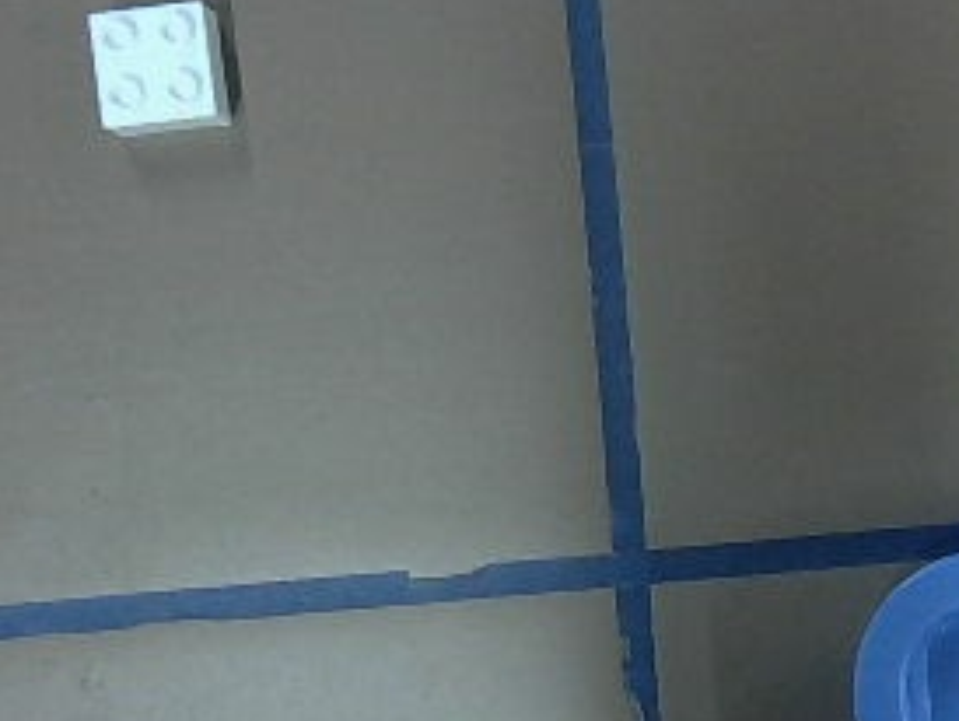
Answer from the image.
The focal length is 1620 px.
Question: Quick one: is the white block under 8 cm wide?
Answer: yes

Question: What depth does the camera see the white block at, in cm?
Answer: 44.6 cm

